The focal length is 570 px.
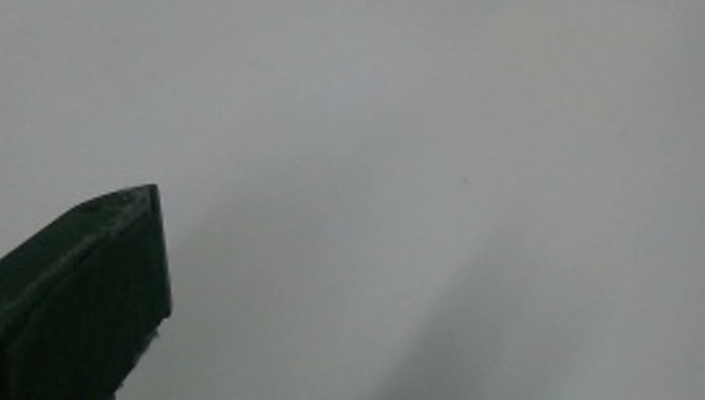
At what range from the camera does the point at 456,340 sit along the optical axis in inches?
7.12

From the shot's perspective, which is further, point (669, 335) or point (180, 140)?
point (180, 140)

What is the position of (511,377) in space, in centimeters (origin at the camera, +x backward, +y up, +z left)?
(-17.5, -5.4, -4.9)

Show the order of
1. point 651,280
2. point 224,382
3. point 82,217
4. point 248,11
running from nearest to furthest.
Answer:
point 82,217 → point 224,382 → point 651,280 → point 248,11

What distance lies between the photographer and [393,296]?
0.616 feet

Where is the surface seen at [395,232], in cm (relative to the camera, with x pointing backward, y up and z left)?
(-20.0, -1.1, -1.5)

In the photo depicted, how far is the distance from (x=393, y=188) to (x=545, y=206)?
0.057 m

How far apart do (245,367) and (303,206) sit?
0.058 metres

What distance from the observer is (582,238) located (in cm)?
20.2

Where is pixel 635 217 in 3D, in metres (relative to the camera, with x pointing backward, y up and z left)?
(-0.207, -0.006, -0.106)

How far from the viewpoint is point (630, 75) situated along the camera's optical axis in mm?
248

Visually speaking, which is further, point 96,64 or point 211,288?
point 96,64

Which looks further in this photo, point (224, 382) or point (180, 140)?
point (180, 140)

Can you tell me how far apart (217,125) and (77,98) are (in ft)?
0.181

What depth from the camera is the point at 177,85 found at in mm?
231

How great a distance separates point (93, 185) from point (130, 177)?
0.040 ft

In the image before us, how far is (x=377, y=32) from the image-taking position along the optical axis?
25.3 cm

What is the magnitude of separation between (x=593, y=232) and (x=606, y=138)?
0.048m

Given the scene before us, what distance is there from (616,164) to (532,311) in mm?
77

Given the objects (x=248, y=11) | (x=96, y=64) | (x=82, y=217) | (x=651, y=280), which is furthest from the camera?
(x=248, y=11)

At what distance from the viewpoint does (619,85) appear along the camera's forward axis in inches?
9.58

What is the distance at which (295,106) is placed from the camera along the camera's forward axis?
228 mm

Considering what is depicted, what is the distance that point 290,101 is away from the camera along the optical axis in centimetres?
22.9
